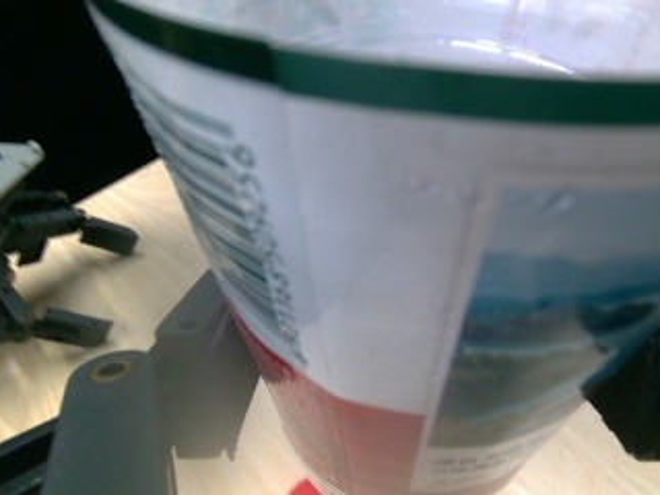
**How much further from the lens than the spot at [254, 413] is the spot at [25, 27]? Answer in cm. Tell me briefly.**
Something like 73.5 centimetres.

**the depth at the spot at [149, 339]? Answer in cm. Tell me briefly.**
That's 31.6 centimetres.

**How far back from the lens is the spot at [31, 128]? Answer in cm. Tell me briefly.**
106.2 centimetres.

